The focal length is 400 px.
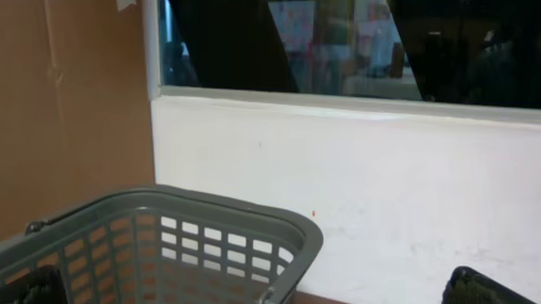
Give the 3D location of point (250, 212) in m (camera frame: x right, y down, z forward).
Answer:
(-0.025, 0.071, 0.477)

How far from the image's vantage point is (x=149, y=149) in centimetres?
79.7

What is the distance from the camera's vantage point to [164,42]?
791mm

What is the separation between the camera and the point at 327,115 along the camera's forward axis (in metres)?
0.677

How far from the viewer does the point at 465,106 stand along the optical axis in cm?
63.2

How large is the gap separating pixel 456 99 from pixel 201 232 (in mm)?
443

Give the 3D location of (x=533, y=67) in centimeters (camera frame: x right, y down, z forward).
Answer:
(38.0, -12.4, 59.2)

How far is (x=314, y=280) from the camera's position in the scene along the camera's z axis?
761mm

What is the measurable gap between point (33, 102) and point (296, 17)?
0.439 metres

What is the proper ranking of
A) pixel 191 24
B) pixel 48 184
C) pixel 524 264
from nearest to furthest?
pixel 48 184 → pixel 524 264 → pixel 191 24

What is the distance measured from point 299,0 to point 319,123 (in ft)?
0.701

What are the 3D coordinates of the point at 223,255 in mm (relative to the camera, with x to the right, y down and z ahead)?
(-60, 130, 502)

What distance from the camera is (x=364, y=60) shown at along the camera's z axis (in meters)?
0.671

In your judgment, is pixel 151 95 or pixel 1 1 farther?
pixel 151 95

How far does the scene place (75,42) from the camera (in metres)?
0.602

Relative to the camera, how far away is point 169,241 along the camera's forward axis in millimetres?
542

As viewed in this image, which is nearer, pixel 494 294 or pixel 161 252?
pixel 494 294

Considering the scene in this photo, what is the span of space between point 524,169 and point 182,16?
2.090 ft

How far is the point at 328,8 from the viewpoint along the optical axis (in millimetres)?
670

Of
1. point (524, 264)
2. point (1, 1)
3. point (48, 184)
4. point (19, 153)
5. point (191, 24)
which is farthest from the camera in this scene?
point (191, 24)

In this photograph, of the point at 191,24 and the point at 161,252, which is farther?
the point at 191,24

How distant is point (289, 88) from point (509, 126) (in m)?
0.350

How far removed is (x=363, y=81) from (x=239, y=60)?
232 millimetres
